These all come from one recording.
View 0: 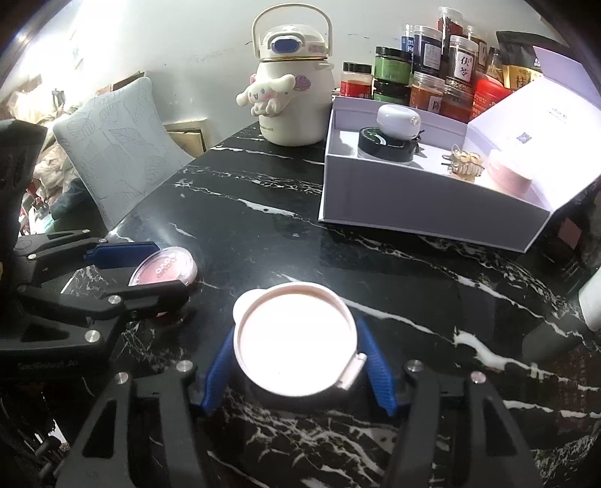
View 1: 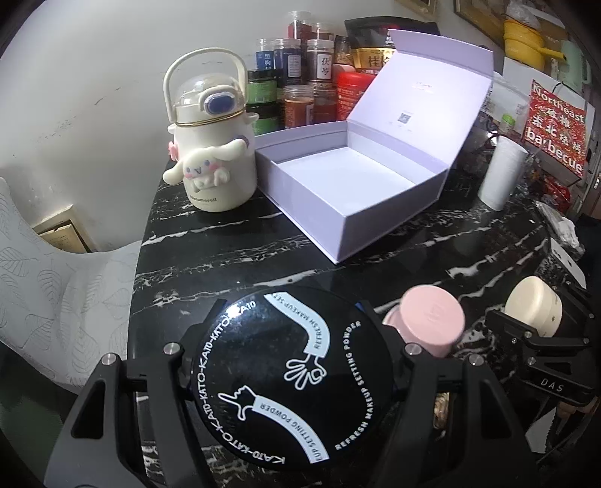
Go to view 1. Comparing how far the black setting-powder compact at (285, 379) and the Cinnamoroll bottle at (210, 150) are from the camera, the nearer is the black setting-powder compact.
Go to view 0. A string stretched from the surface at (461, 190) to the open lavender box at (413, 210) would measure 1.6 inches.
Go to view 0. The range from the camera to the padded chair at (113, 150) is 20.1 inches.
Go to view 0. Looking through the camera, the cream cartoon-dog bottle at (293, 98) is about 8.2 inches away.
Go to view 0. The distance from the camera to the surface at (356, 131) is 12.0 inches.
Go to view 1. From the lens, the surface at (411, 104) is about 12.3 inches away.
